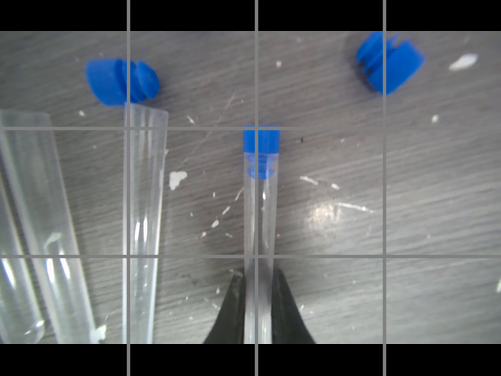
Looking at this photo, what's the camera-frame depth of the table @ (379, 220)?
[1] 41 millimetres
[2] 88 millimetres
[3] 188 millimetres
[2] 88 millimetres

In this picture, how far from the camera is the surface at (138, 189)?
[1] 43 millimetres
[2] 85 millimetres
[2] 85 millimetres

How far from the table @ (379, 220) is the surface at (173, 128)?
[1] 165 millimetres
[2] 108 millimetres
[2] 108 millimetres

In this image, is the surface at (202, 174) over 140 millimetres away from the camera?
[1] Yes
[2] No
[2] No

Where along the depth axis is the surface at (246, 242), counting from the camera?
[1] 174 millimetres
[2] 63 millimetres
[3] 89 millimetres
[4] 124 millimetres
[3] 89 millimetres

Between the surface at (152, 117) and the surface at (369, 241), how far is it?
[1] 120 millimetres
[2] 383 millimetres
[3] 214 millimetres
[1] 120 millimetres

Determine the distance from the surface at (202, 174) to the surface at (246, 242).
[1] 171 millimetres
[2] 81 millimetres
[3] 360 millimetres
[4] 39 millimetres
[4] 39 millimetres

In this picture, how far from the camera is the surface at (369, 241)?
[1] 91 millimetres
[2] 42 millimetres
[1] 91 millimetres

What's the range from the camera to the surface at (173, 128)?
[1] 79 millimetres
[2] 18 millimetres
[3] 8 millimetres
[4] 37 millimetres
[1] 79 millimetres

